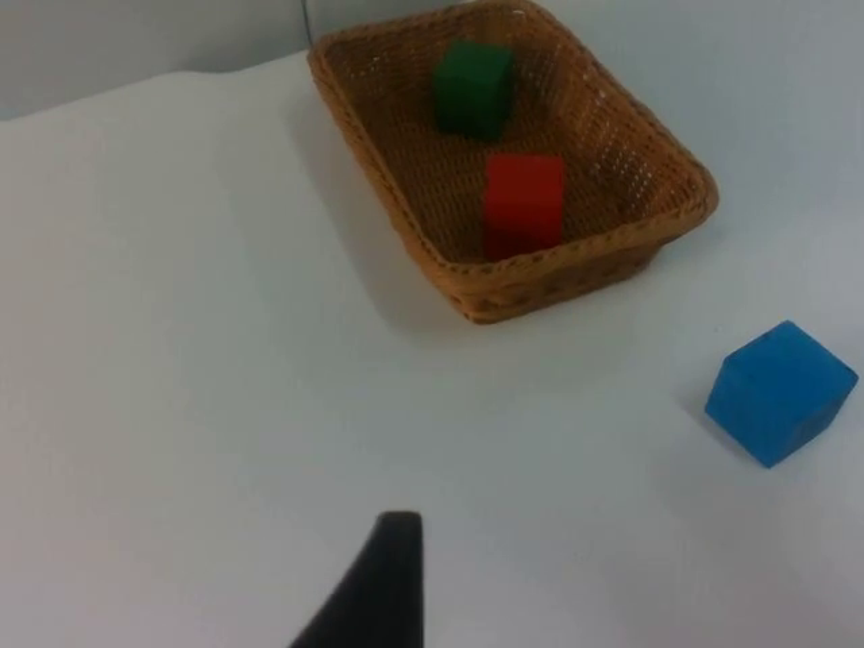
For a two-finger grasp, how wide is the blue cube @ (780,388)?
I'd estimate 65 millimeters.
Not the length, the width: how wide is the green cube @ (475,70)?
My estimate is 59 millimeters.
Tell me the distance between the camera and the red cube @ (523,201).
It's about 504 millimeters away.
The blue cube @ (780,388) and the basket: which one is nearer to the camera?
It looks like the blue cube is nearer.
